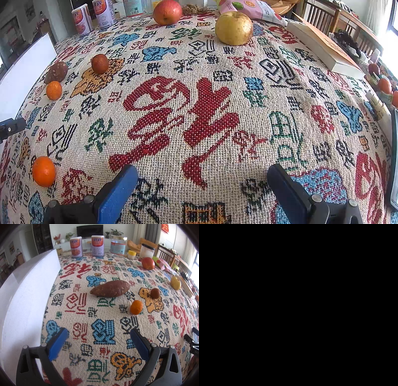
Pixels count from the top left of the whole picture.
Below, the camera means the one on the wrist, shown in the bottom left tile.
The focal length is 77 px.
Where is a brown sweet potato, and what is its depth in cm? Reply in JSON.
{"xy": [110, 288], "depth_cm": 16.0}
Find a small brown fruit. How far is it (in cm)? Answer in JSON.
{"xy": [155, 293], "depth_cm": 17.0}
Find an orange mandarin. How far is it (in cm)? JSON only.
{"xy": [136, 307], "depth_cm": 13.8}
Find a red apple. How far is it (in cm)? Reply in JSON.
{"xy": [148, 263], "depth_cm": 25.2}
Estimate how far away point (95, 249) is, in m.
0.302
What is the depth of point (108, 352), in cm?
11.8
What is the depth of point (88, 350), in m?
0.120
